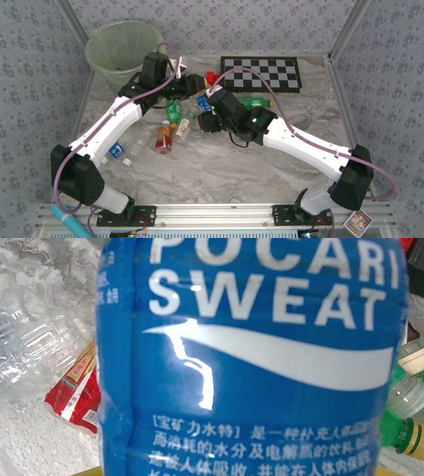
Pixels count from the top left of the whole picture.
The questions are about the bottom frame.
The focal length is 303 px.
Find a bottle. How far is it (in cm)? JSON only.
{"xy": [250, 366], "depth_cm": 4.7}
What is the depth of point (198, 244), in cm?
4.7
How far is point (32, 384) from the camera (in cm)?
35.0
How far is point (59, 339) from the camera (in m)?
0.345
